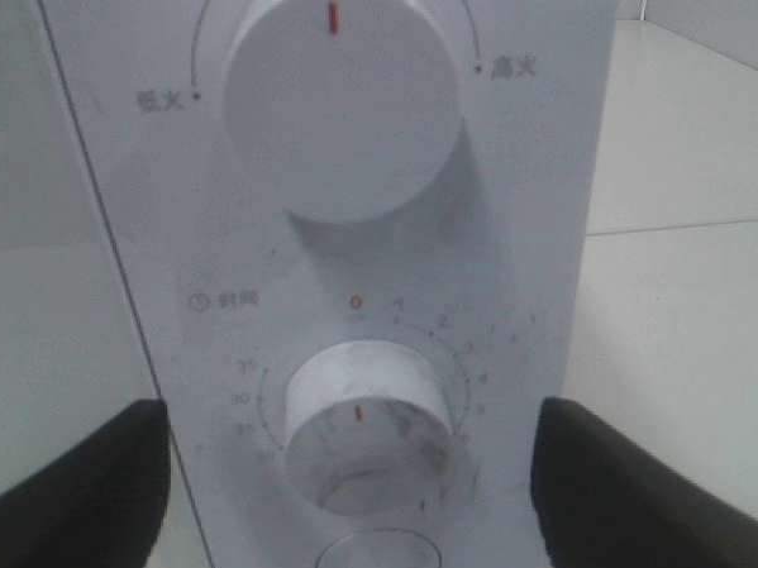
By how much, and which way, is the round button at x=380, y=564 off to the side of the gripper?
0.3 inches to the right.
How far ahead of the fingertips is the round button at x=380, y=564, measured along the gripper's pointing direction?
Approx. 1.5 inches.
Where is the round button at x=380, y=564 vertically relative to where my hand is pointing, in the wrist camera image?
2.6 inches down.
